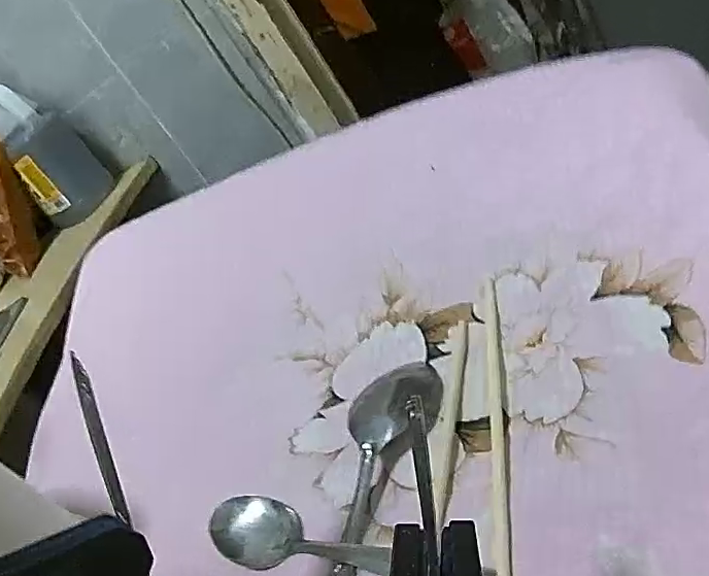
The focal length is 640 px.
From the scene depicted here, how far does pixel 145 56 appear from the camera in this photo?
28.61 inches

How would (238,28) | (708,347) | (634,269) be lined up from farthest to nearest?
1. (238,28)
2. (634,269)
3. (708,347)

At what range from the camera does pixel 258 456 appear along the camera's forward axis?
30.1 centimetres

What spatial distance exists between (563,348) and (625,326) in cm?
2.7

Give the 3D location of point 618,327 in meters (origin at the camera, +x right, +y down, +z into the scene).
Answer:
(0.106, 0.014, 0.239)

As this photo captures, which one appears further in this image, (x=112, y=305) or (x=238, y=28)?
(x=238, y=28)

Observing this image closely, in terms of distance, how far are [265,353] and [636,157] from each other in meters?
0.230

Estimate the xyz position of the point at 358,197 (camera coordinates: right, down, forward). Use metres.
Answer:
(0.002, -0.059, 0.407)

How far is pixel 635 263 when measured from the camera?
10.14 inches

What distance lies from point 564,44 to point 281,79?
1083 millimetres

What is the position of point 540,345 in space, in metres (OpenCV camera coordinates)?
(0.077, 0.023, 0.256)

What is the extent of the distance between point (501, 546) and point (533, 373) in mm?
77

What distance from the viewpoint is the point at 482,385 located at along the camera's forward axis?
0.258 meters

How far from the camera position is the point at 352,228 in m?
0.393

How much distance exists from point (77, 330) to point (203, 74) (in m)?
0.395

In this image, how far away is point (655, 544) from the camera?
6.54 inches

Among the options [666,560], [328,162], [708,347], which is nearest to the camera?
[666,560]

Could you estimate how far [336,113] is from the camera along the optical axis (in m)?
0.773

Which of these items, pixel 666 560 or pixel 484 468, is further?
pixel 484 468

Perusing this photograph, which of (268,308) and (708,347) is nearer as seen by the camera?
(708,347)

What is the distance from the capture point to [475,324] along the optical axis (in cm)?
28.9

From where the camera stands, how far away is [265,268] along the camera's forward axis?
0.416m

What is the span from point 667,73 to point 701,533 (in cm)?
28.8
